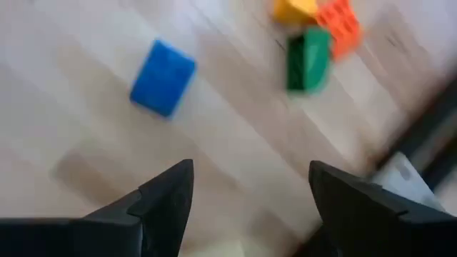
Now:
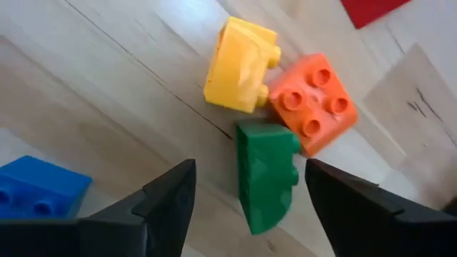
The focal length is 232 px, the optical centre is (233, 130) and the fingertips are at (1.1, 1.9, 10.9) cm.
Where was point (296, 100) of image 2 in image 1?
[330, 17]
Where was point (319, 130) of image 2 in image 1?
[343, 37]
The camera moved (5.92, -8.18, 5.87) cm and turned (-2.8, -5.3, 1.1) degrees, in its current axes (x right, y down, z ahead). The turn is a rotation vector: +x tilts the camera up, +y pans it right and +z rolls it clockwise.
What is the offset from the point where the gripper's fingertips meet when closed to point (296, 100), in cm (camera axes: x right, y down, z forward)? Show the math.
In image 1: (330, 17)
Lens distortion: small
With the camera's turn undone = (330, 17) rotated by (2.8, 5.3, -1.1) degrees = (357, -5)
Shift in y = -5 - 100 = -105 px
Pixels from centre = -5 - 130 = -135 px
Depth = (focal length * move down - pixels from centre * move ahead) / shift = (232 * (-8.18) - (-135) * 5.87) / (-105) = (-1897.76 - (-792.45)) / (-105) = -1105.31 / (-105) = 10.5 cm
Right of the camera = (x - centre x) * depth / focal length = (296 - 233) * 10.5 / 232 = 2.9 cm
Down from the camera = (y - centre y) * depth / focal length = (100 - 130) * 10.5 / 232 = -1.4 cm
Offset = (right, down, depth) - fingertips = (2.9, -1.4, 10.5) - (1.1, 1.9, 10.9) = (1.8, -3.3, -0.4) cm
Would the fingertips close on that exact spot? no
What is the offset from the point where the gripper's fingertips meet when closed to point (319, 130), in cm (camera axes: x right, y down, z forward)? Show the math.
In image 1: (343, 37)
Lens distortion: small
With the camera's turn undone = (343, 37) rotated by (2.8, 5.3, -1.1) degrees = (371, 16)
Shift in y = 16 - 130 = -114 px
Pixels from centre = 16 - 130 = -114 px
Depth = (focal length * move down - pixels from centre * move ahead) / shift = (232 * (-8.18) - (-114) * 5.87) / (-114) = (-1897.76 - (-669.18)) / (-114) = -1228.58 / (-114) = 10.8 cm
Right of the camera = (x - centre x) * depth / focal length = (319 - 233) * 10.8 / 232 = 4.0 cm
Down from the camera = (y - centre y) * depth / focal length = (130 - 130) * 10.8 / 232 = 0.0 cm
Offset = (right, down, depth) - fingertips = (4.0, 0.0, 10.8) - (1.1, 1.9, 10.9) = (2.9, -1.9, -0.1) cm
Would the fingertips close on that exact spot? maybe
